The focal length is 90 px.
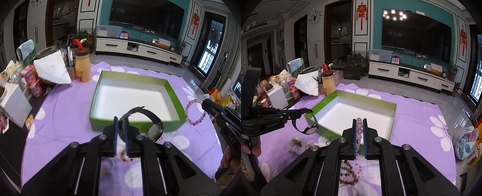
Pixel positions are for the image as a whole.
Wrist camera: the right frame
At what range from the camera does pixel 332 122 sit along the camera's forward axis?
0.346 m

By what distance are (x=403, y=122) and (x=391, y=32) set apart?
196.0 centimetres

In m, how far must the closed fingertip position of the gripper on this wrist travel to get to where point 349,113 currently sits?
0.276

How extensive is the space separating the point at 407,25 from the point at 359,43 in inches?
47.72

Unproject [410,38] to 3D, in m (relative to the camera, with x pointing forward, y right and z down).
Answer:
(1.431, 1.063, -1.252)

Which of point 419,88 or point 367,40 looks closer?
point 419,88

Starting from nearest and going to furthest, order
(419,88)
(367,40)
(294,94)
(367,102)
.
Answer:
(367,102) < (294,94) < (419,88) < (367,40)

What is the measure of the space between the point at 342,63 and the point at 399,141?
11.377 feet

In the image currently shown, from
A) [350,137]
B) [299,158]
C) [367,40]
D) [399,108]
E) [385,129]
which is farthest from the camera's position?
[367,40]

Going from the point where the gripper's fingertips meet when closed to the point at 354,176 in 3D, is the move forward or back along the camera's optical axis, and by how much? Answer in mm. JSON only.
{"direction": "forward", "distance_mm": 48}

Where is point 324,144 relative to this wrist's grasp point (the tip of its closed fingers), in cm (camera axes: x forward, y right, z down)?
(13.4, -11.8, 11.7)

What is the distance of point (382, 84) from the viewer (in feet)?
5.786

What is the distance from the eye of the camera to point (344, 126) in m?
0.333

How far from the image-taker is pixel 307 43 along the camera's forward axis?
7.773 ft

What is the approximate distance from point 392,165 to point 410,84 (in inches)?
79.08

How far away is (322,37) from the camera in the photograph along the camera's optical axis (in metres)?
2.143

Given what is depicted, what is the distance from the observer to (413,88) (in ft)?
5.416

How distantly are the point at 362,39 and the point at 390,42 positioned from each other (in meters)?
0.666

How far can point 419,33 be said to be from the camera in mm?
1291

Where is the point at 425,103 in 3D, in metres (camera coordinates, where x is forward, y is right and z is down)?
(0.466, 0.402, 0.033)

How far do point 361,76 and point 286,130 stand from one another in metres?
1.803

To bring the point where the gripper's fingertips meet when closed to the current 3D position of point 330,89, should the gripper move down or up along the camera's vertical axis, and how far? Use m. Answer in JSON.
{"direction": "up", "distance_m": 0.083}

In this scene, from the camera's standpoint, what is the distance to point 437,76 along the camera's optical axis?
1.360 meters

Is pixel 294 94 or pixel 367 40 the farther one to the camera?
pixel 367 40

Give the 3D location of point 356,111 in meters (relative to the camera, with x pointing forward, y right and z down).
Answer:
(0.408, -0.014, 0.061)

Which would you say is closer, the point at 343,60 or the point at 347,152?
the point at 347,152

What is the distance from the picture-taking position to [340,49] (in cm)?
319.2
